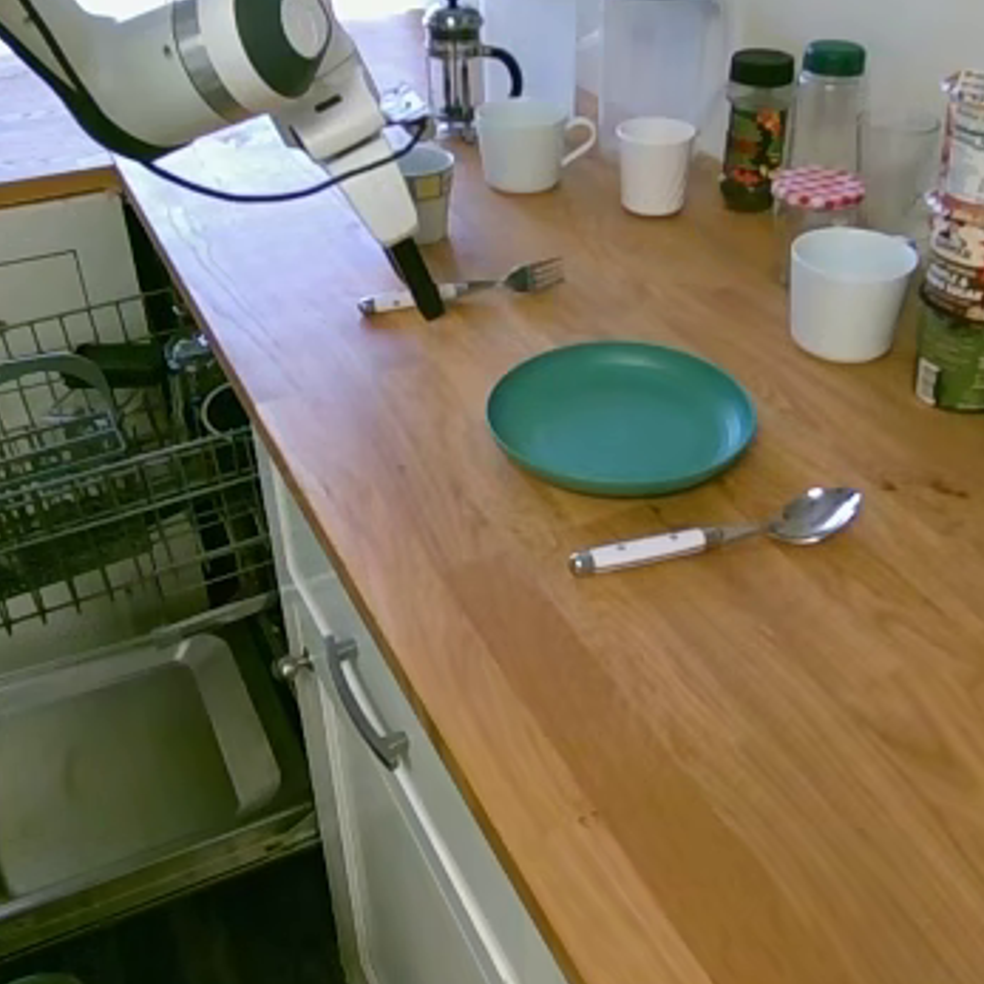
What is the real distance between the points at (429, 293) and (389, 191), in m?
0.122
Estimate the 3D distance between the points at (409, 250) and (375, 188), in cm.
8.2
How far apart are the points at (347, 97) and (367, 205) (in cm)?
8.2
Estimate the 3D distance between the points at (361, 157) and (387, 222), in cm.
5.1
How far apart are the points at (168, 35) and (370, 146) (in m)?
0.159
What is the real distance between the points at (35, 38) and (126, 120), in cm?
8.0
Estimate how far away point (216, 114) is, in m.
0.755
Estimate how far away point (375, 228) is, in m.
0.837
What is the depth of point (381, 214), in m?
0.834
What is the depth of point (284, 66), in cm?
73.6
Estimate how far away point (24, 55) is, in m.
0.704
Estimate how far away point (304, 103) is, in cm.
83.4
